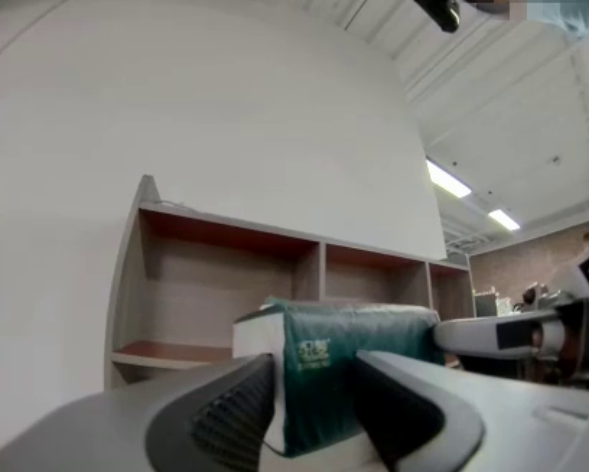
How far back from the lens is the pack @ (334,365) in m?
Answer:
0.10
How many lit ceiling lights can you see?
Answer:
I can see two lit ceiling lights.
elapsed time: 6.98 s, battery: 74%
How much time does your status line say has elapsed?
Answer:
The elapsed time is 6.98 s.
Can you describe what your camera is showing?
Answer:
My gripper's two fingers are around a dark green and white soft package, with a grey shelf unit with reddish-brown shelves against a white wall behind it and a room with ceiling lights off to the right.
From this vantage point, how far off is the point at (250,308) in m?
Answer:
0.43
Which is further into the scene, the point at (474,106) or the point at (348,234)?
Answer:
point at (474,106)
Compared with the point at (121,361), is the point at (497,250) farther from the camera? Return a boolean.
Answer:
True
